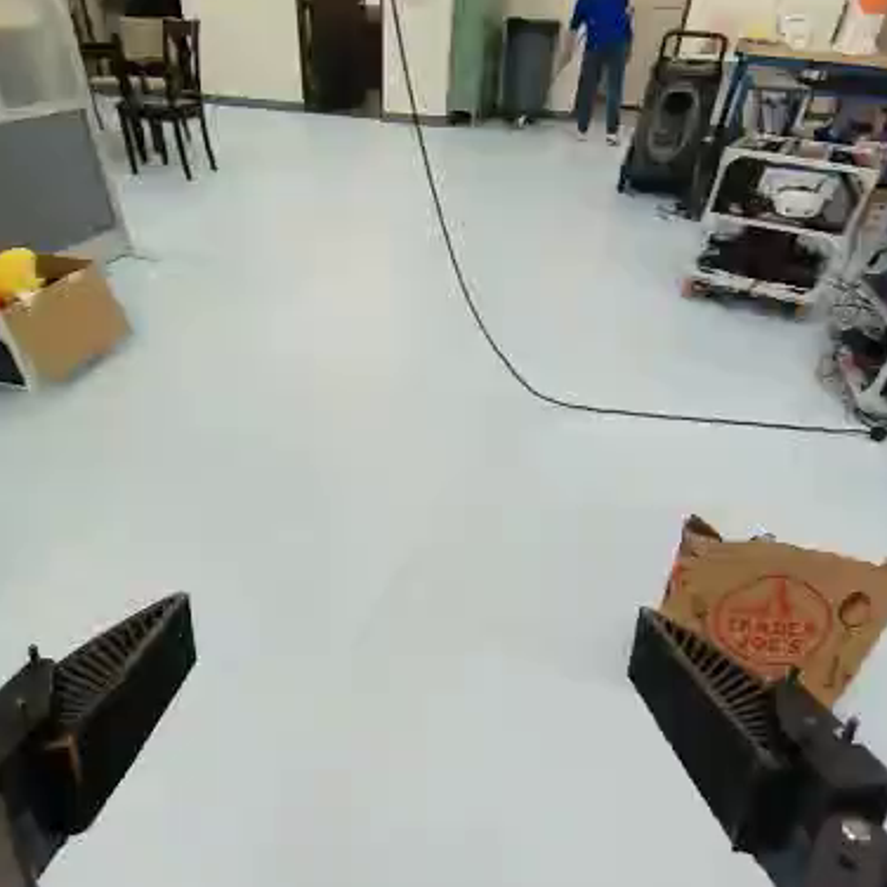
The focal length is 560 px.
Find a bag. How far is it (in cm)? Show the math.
Pixel: (791, 612)
Edge pixels: (675, 557), (879, 636)
Apparent size = sqrt((879 - 675)^2 + (636 - 557)^2) = 219 px
Actual size ≈ 36.0 cm
Distance from the camera = focal length * actual size / apparent size = 560 * 36.0 / 219 = 92.1 cm
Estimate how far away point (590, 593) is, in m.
1.287
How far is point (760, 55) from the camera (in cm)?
278.8
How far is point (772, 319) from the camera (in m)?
2.436
